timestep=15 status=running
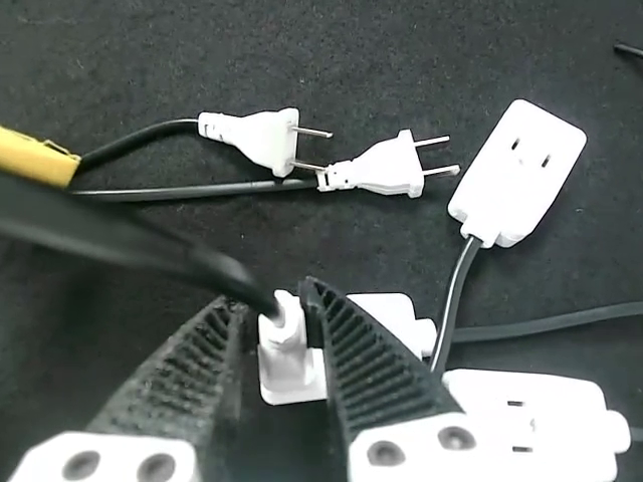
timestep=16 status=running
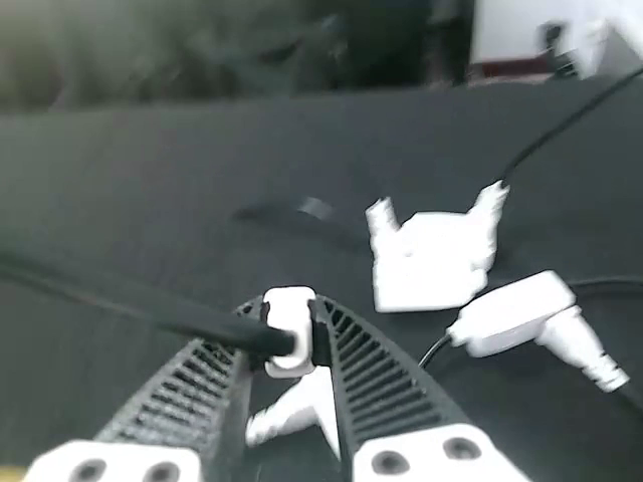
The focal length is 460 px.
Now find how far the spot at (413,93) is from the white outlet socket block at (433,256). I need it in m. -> about 0.165 m
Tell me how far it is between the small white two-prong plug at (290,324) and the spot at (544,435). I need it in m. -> about 0.151 m
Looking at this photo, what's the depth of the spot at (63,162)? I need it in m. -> about 0.390 m
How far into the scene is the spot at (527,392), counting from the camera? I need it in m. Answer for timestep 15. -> about 0.132 m
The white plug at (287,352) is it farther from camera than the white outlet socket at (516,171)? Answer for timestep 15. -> no
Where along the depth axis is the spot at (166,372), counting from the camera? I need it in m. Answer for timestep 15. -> about 0.093 m
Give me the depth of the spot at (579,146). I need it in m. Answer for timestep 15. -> about 0.161 m
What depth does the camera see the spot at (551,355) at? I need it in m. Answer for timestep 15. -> about 0.155 m
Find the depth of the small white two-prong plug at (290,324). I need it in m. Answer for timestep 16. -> about 0.119 m
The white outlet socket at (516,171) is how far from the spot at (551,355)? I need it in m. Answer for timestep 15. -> about 0.064 m
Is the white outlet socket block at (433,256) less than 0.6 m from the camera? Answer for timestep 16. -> yes
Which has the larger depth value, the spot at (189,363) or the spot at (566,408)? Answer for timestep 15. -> the spot at (566,408)
